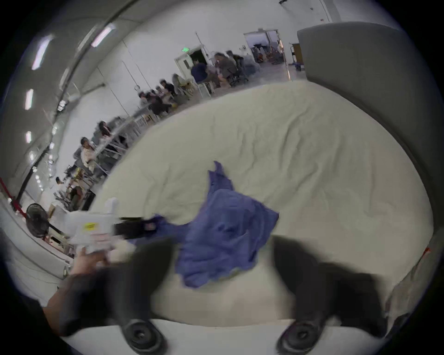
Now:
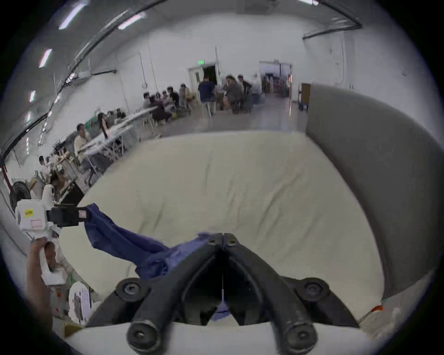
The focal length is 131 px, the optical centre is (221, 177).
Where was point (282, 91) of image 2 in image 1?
[276, 59]
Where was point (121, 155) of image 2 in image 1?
[127, 148]
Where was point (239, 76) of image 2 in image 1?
[228, 52]
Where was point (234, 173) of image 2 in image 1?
[241, 119]
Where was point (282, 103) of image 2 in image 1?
[279, 68]
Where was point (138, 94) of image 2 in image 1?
[133, 97]
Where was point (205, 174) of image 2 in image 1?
[211, 128]
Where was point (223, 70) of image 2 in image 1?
[209, 51]
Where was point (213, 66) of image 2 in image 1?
[199, 50]
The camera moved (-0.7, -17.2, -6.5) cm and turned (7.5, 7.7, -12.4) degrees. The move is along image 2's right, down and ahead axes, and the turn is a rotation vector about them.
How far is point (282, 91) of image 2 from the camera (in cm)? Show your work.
Same point in image 1: (276, 59)
Lens distortion: too large to triangulate
Depth by eye: about 554.9 cm
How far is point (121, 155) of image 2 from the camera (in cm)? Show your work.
Same point in image 1: (127, 148)
Lens distortion: too large to triangulate
Depth by eye: about 122.1 cm
